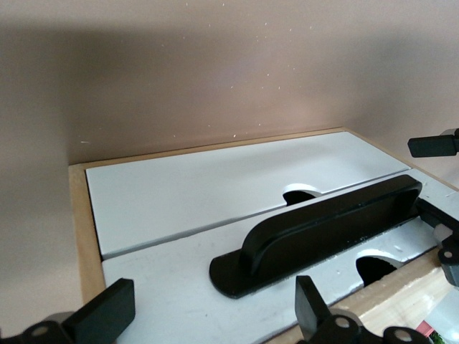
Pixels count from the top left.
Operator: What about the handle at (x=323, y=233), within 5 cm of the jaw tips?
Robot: nope
